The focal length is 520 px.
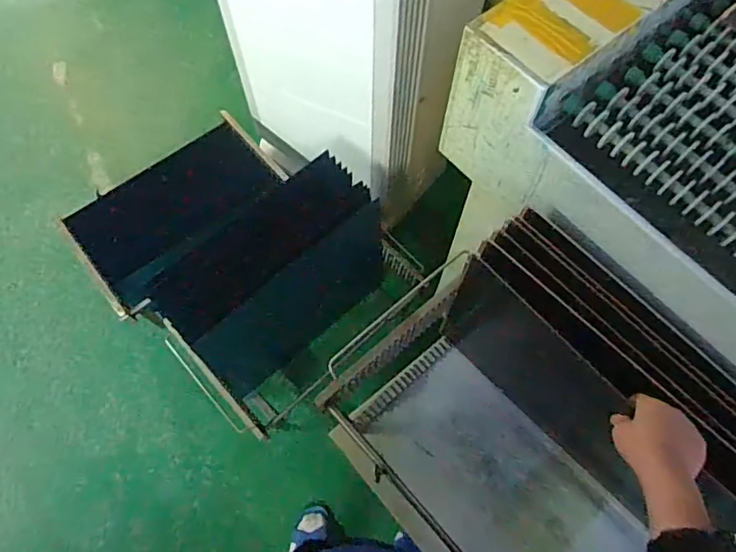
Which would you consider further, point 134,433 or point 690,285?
point 134,433

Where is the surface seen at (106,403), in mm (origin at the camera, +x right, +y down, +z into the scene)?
(-769, 376, 1532)

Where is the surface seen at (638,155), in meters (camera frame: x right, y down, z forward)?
(0.365, -0.163, 0.705)

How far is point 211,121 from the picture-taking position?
195.4cm

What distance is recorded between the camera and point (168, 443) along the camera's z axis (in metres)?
1.482

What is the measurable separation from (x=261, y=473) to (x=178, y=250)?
2.266ft

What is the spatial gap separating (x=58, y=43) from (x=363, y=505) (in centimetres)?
222.5

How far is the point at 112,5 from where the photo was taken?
2.234 meters

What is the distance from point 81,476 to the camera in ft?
4.729

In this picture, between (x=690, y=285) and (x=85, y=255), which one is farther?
(x=85, y=255)

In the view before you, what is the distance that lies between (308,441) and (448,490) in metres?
0.574

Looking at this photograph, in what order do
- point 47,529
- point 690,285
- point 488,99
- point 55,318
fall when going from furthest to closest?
point 55,318
point 47,529
point 488,99
point 690,285

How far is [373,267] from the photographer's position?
1.522 metres

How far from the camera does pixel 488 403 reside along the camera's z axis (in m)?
1.035

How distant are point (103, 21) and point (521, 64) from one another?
2194 millimetres

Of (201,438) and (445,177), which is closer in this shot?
(201,438)

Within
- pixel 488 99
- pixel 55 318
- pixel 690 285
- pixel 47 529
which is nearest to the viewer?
pixel 690 285

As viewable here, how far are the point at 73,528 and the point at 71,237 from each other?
80.7cm

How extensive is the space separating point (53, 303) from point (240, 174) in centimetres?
75.6

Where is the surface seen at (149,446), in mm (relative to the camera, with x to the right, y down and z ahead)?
(-619, 483, 1475)

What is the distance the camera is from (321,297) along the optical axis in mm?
1496

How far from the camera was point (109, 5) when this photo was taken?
2238mm

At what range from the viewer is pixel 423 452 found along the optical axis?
98.4cm
